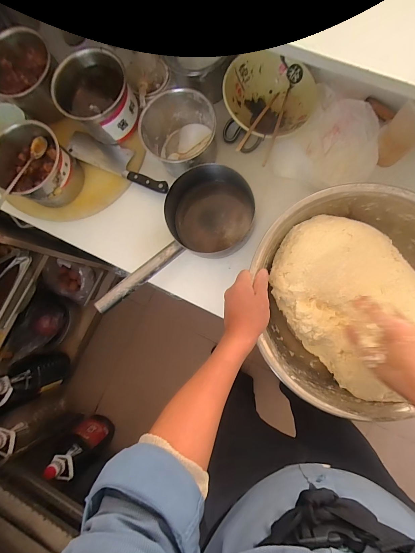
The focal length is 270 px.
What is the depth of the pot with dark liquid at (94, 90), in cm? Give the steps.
Edge pixels: (102, 48), (102, 142)
Actual size ≈ 20.4 cm
Size in pixels = 142 − 48 = 94 px
Depth = focal length × actual size / size in pixels = 270 × 20.4 / 94 = 58.6 cm
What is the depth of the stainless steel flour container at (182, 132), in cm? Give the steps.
Edge pixels: (176, 88), (176, 178)
Actual size ≈ 19.6 cm
Size in pixels = 178 − 88 = 90 px
Depth = focal length × actual size / size in pixels = 270 × 19.6 / 90 = 58.8 cm
